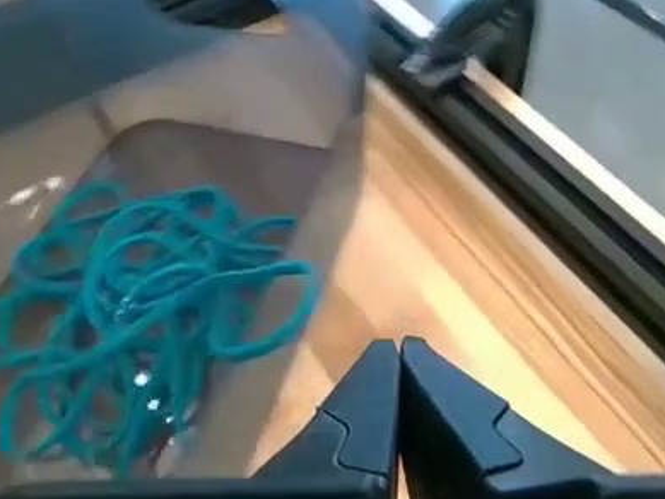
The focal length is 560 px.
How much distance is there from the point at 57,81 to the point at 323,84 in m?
0.111

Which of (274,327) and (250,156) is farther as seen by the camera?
(250,156)

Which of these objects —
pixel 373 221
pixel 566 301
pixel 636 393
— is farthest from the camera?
pixel 373 221

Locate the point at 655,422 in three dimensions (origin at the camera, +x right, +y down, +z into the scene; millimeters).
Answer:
(97, 52, 161)

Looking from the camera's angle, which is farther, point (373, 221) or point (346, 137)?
point (346, 137)

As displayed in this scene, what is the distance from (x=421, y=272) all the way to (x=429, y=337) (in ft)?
0.085

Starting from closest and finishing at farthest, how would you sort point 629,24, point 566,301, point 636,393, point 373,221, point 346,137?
point 636,393
point 566,301
point 373,221
point 346,137
point 629,24

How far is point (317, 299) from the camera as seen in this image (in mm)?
197

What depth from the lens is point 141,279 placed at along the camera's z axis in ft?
0.606

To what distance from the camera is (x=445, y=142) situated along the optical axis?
23.5 cm

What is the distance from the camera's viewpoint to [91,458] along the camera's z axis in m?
0.171

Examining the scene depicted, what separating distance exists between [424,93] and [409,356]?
160 millimetres

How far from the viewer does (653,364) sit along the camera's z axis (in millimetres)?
170

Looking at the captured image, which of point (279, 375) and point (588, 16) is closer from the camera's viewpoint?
point (279, 375)

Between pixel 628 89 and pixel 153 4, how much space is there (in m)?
1.481

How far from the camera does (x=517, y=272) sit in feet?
0.641

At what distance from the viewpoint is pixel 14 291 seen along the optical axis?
207 mm

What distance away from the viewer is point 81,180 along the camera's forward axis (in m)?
0.241

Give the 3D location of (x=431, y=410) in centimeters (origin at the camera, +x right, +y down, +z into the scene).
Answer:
(1.4, 2.2, 7.5)

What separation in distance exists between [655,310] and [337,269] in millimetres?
108

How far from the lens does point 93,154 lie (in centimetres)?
24.7

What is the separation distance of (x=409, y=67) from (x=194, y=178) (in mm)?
100

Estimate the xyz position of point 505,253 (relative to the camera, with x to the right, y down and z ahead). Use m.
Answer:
(0.063, 0.002, 0.200)
